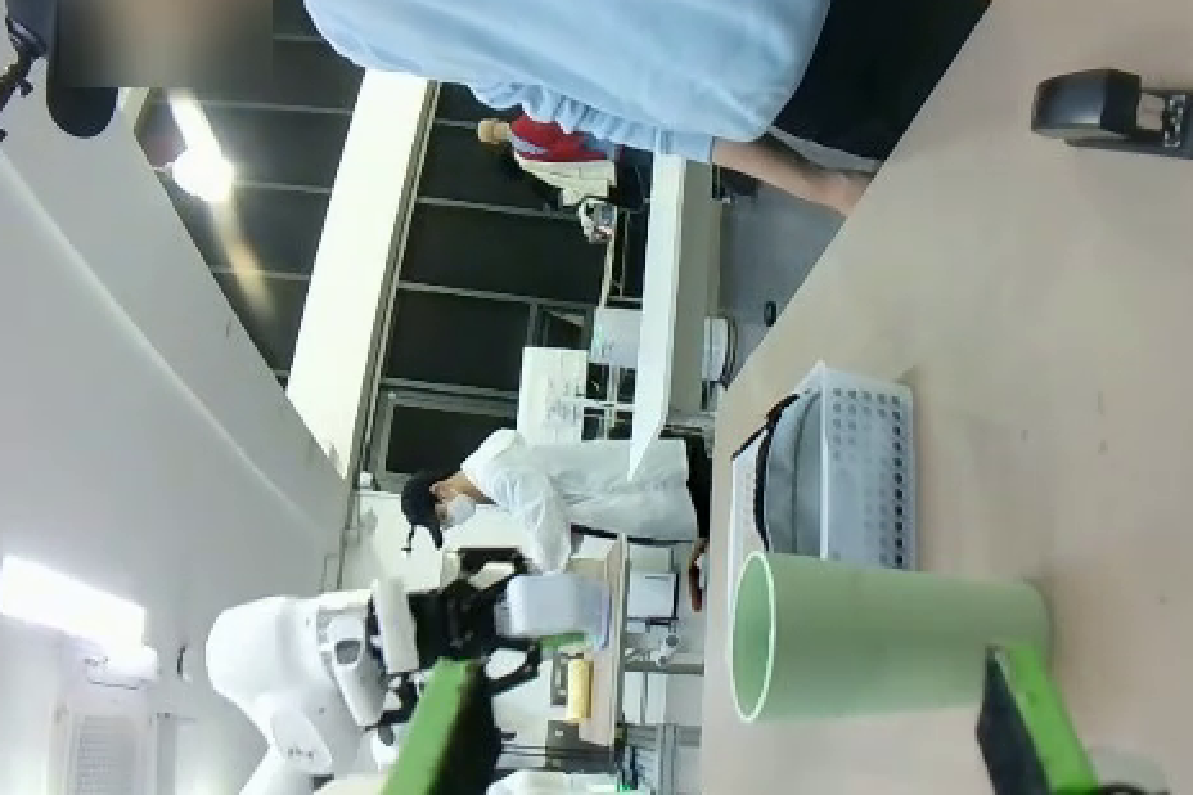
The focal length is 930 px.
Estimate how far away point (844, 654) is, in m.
0.425
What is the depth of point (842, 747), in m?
0.736
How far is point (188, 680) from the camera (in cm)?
326.8
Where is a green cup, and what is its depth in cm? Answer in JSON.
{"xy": [831, 639], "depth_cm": 42.5}
